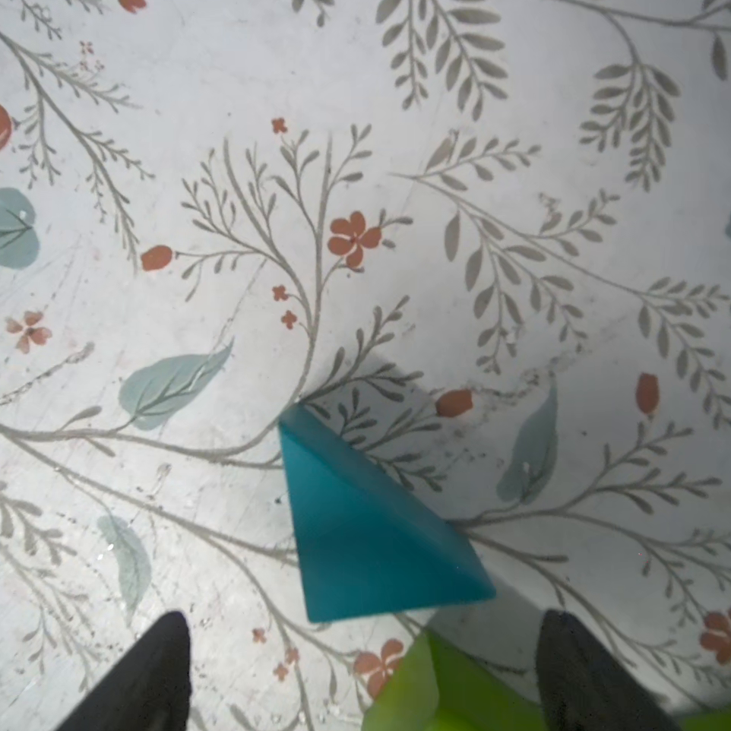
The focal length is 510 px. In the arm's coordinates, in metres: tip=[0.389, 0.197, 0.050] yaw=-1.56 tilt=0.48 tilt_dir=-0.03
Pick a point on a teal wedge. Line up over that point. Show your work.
Teal wedge: pixel (368, 530)
Going straight down, the gripper lands at: (371, 607)
Error right in the picture: about -0.001 m
Error up in the picture: about 0.016 m
Picture right, in the arm's axes = (cos(yaw), sin(yaw)) = (cos(-1.56), sin(-1.56)) = (0.011, -1.000)
Picture up, in the arm's axes = (-sin(yaw), cos(yaw)) = (1.000, 0.011)
Move = error right * picture right + error up * picture up = -0.001 * (0.011, -1.000) + 0.016 * (1.000, 0.011) = (0.016, 0.001) m
New position = tip + move = (0.389, 0.197) + (0.016, 0.001) = (0.405, 0.198) m
Length of the move = sqrt(0.016^2 + 0.001^2) = 0.016 m
Lined up already (within 0.02 m)? 0.016 < 0.02, so yes
